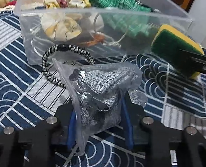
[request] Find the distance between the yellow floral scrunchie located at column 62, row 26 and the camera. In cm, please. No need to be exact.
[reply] 13
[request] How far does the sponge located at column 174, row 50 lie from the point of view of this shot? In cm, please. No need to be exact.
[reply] 15
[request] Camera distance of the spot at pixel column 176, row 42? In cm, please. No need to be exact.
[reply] 14
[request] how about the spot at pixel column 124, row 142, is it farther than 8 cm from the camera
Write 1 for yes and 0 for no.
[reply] 1
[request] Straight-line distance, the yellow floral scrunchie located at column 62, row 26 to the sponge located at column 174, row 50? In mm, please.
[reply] 121
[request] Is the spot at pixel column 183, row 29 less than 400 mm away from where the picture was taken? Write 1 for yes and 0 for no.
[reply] 1
